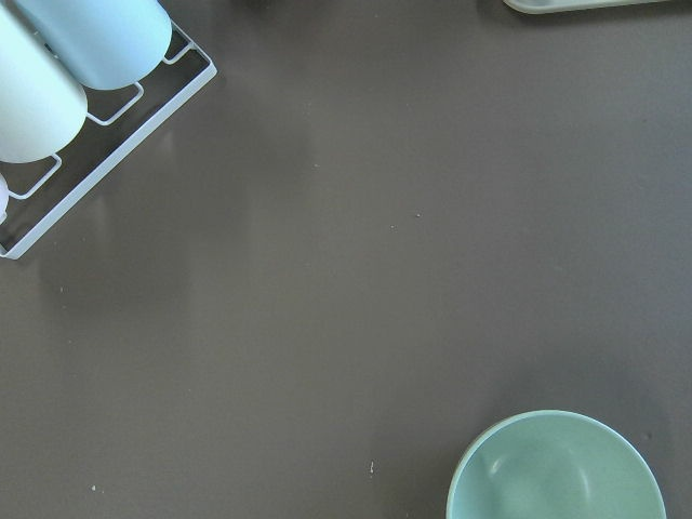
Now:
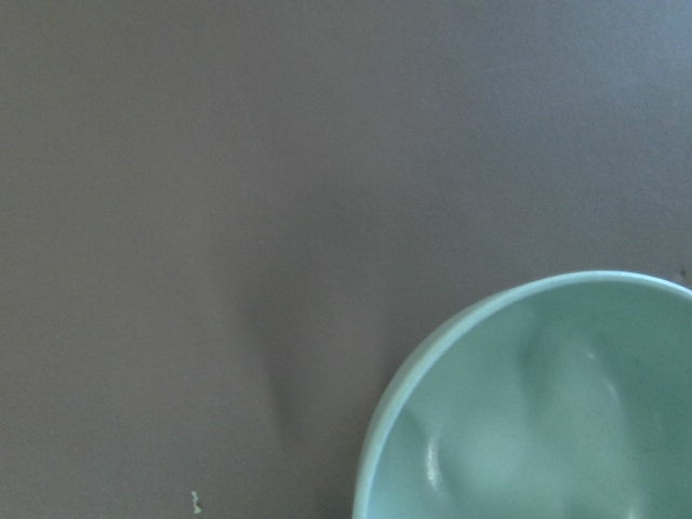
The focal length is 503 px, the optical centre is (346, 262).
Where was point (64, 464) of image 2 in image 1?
[322, 429]
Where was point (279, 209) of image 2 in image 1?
[444, 343]
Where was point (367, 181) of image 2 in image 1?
[488, 341]
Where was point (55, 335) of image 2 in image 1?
[335, 371]
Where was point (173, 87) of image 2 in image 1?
[412, 278]
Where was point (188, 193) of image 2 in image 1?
[407, 325]
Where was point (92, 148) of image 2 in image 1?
[372, 296]
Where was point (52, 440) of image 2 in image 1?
[320, 416]
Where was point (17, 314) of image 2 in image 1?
[323, 357]
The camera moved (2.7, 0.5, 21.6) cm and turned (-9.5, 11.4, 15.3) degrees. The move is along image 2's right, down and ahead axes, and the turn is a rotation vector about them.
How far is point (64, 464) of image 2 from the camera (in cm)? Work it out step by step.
Same point in image 1: (322, 429)
Lens distortion: small
Corrected for the turn = (322, 429) rotated by (9.5, -11.4, -15.3) degrees = (257, 357)
Parallax in x = 257 - 64 = 193 px
Pixels from centre = 257 - 346 = -89 px
Depth = (focal length · move right - pixels from centre · move ahead) / parallax = (503 · 2.7 - (-89) · 21.6) / 193 = (1358.1 - (-1922.4)) / 193 = 3280.5 / 193 = 17.0 cm
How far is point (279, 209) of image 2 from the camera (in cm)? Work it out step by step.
Same point in image 1: (444, 343)
Lens distortion: small
Corrected for the turn = (444, 343) rotated by (9.5, -11.4, -15.3) degrees = (350, 244)
Parallax in x = 350 - 279 = 71 px
Pixels from centre = 350 - 346 = 4 px
Depth = (focal length · move right - pixels from centre · move ahead) / parallax = (503 · 2.7 - 4 · 21.6) / 71 = (1358.1 - 86.4) / 71 = 1271.7 / 71 = 17.9 cm
